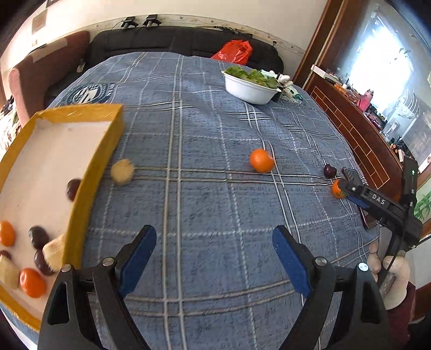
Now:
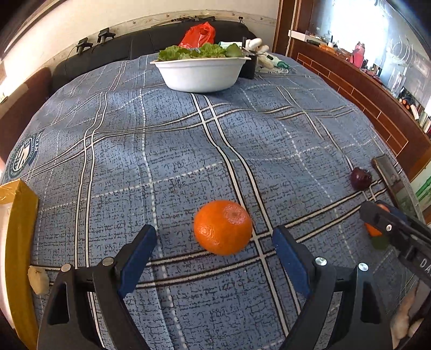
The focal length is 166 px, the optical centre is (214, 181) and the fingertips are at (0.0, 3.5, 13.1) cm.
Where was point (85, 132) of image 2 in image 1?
[173, 98]
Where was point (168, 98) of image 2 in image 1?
[230, 99]
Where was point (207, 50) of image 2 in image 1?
[256, 76]
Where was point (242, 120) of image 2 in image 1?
[269, 124]
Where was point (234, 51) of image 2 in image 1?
[272, 82]
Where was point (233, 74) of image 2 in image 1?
[268, 97]
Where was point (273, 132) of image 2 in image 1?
[284, 135]
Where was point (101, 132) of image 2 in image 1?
[187, 102]
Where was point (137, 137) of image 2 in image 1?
[215, 114]
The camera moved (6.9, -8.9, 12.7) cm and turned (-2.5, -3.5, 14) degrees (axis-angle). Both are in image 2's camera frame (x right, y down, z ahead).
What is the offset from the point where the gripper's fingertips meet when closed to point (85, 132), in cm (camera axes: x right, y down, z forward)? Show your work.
Match in image 1: (173, 98)
Lens distortion: too large to triangulate
Depth ≈ 16.4 cm
Right of the camera ≈ -17.2 cm
Down from the camera ≈ -6.5 cm
From the fingertips = (right, down, depth) - fingertips = (-17.2, -6.5, 16.4) - (0.0, 3.5, 13.1) = (-17.2, -10.0, 3.3) cm
Would closing now pinch that exact spot? no
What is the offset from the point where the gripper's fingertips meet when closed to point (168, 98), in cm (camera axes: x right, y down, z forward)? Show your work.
Match in image 1: (230, 99)
Lens distortion: too large to triangulate
Depth ≈ 19.6 cm
Right of the camera ≈ -6.2 cm
Down from the camera ≈ -11.1 cm
From the fingertips = (right, down, depth) - fingertips = (-6.2, -11.1, 19.6) - (0.0, 3.5, 13.1) = (-6.2, -14.6, 6.5) cm
Would closing now pinch that exact spot? no
